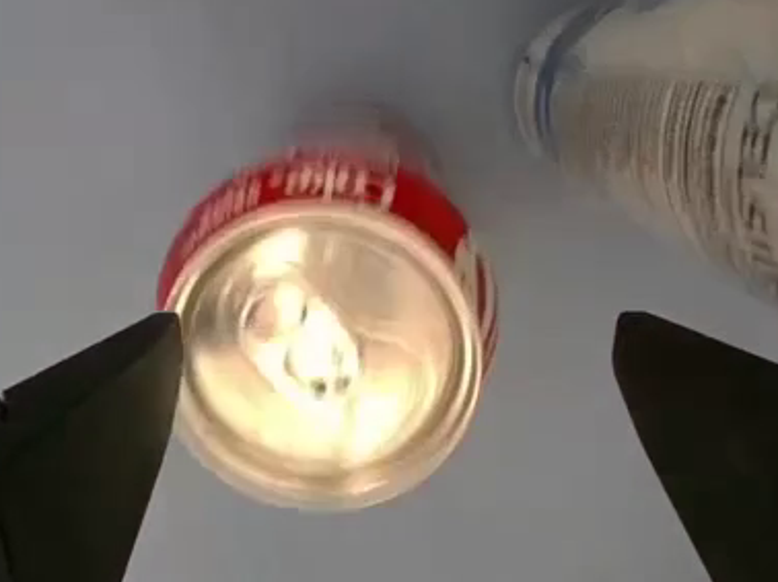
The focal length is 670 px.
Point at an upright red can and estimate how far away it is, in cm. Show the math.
Position in the image: (330, 328)
Edges: (301, 149), (359, 506)
Apparent size = sqrt((359 - 301)^2 + (506 - 149)^2) = 362 px
Real size: about 5.8 cm
Distance from the camera = focal length * real size / apparent size = 670 * 5.8 / 362 = 10.7 cm
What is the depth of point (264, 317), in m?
0.103
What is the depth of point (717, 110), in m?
0.094
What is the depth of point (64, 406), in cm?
7.2
